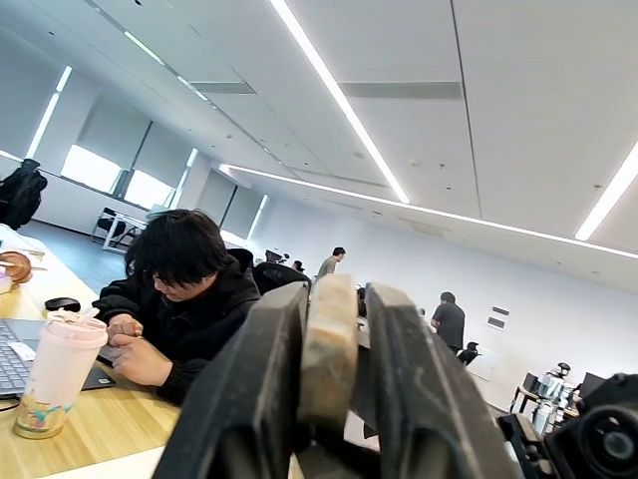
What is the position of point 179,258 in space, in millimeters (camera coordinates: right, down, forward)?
(-371, -8, 754)

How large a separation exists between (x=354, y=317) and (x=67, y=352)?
22.49 inches

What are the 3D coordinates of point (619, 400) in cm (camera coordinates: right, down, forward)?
(17.9, 8.5, 18.2)

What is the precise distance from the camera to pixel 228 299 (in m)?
0.836

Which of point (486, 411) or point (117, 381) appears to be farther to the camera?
point (117, 381)

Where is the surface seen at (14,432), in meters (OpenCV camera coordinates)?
(-0.475, 0.257, 0.443)

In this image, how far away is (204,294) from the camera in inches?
32.77

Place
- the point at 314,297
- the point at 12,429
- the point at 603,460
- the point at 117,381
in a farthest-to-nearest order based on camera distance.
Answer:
the point at 117,381
the point at 12,429
the point at 603,460
the point at 314,297

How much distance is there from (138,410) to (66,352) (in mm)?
217

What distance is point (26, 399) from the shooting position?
0.446 m

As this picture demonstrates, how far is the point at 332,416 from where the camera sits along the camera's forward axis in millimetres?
72

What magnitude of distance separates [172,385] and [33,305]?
1.690ft

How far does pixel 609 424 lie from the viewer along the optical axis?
0.143 metres

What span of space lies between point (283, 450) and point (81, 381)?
0.596m

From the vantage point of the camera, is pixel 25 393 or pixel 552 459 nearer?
pixel 552 459

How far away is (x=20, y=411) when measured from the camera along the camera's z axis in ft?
1.465

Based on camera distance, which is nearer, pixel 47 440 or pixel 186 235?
pixel 47 440

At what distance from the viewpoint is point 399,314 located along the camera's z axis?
0.231 ft

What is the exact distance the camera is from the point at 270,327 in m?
0.068

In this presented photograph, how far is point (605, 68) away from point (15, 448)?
8.801 feet

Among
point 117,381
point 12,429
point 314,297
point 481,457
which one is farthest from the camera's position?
point 117,381

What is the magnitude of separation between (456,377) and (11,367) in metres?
0.821

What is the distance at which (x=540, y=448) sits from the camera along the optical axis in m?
0.171
